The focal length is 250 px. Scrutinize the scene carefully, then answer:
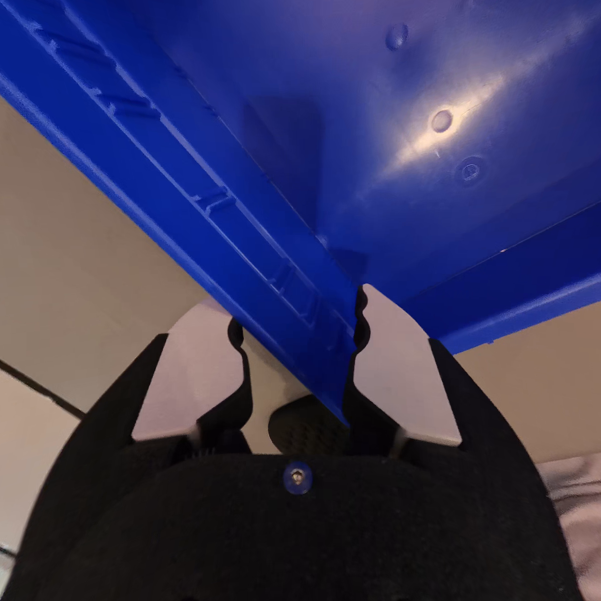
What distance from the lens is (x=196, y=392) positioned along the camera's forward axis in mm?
70

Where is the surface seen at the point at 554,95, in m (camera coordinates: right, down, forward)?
(0.122, -0.098, 0.121)

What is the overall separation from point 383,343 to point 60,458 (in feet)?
0.295

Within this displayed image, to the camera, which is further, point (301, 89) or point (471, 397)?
point (301, 89)

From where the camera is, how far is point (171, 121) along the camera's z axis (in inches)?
4.64

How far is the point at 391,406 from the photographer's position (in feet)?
0.221

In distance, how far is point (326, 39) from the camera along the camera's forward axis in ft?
0.418

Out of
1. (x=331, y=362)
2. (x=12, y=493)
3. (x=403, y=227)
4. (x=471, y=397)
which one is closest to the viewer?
(x=471, y=397)

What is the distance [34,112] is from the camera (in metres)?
0.076

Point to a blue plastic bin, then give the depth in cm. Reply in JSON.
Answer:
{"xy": [195, 195], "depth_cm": 10.8}

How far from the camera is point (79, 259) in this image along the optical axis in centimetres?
23.7

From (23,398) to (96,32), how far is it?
2794mm

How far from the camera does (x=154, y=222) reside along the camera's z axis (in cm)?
8.8

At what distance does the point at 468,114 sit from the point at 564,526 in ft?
1.400

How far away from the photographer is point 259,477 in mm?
49

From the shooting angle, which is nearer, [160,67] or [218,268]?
[218,268]

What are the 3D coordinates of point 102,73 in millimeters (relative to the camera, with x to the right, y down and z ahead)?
(-79, -90, 101)

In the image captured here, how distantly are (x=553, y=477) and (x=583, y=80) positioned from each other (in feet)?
1.317
